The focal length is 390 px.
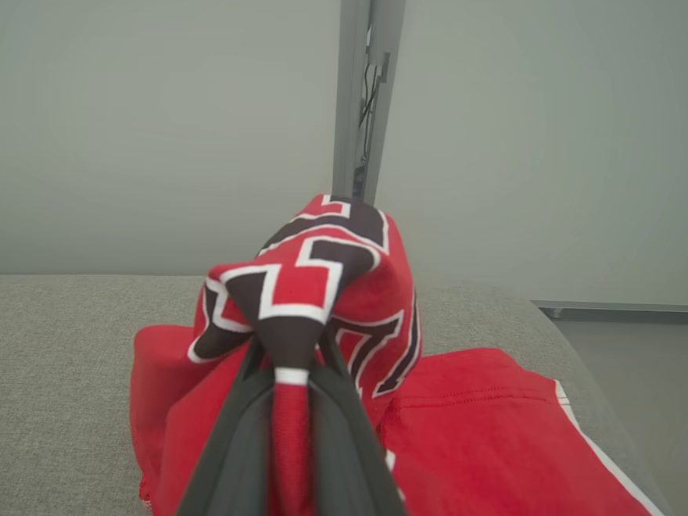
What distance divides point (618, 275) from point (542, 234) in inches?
8.17

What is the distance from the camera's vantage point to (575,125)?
58.9cm

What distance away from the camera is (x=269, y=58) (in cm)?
49.3

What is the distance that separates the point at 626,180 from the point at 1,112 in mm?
924

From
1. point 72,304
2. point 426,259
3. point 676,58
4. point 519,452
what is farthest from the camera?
point 426,259

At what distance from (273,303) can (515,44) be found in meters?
0.559

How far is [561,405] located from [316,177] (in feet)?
1.420

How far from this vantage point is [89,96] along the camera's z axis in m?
0.486

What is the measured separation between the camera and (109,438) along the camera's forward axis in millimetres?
230

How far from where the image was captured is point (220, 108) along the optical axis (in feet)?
1.699

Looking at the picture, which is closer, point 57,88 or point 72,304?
point 72,304

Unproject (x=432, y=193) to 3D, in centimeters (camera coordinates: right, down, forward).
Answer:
(13.5, -10.0, 63.7)

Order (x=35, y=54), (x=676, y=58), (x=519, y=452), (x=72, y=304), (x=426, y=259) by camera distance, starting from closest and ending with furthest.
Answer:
(x=519, y=452) < (x=72, y=304) < (x=35, y=54) < (x=676, y=58) < (x=426, y=259)

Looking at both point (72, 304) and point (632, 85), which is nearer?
point (72, 304)

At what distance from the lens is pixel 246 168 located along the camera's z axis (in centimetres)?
57.2

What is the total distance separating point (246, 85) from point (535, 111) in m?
0.392

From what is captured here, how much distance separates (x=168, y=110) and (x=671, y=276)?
927 mm

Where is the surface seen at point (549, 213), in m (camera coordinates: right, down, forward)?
(0.329, -0.070, 0.681)

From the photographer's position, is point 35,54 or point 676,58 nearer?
point 35,54

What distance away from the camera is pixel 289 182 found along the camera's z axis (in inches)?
23.42

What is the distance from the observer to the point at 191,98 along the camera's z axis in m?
0.506

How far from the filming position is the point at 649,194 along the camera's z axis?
0.667 metres

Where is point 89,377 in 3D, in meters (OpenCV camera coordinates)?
(-0.194, 0.091, 0.264)
